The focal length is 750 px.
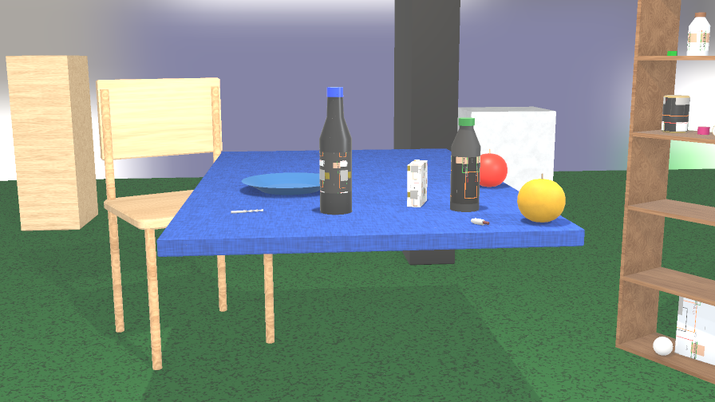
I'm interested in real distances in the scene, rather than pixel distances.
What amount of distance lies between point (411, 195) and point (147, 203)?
48.57 inches

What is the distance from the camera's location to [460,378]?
2179mm

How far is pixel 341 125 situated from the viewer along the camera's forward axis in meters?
1.359

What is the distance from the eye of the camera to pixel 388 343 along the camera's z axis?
2.449 meters

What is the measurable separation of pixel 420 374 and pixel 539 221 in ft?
3.406

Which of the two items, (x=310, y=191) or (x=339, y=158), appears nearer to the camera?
(x=339, y=158)

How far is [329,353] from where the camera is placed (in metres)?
2.365

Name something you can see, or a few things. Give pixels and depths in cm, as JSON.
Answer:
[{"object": "plate", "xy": [285, 183], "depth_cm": 170.0}, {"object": "bottle", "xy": [465, 168], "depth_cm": 138.3}, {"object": "box", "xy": [416, 183], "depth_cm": 143.5}]

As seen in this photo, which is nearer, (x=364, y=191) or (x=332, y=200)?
(x=332, y=200)

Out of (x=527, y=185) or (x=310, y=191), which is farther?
(x=310, y=191)

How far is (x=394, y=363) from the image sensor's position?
2.289 m

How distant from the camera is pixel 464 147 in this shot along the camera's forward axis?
137.6 cm

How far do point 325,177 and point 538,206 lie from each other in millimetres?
381

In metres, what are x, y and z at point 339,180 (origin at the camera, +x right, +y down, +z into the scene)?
(-0.033, -0.037, 1.367)

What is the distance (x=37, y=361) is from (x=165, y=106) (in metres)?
0.911

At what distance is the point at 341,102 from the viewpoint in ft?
4.467

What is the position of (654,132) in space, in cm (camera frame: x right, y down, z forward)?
(90.2, -21.0, 227.6)

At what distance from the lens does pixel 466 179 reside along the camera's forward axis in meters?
1.386
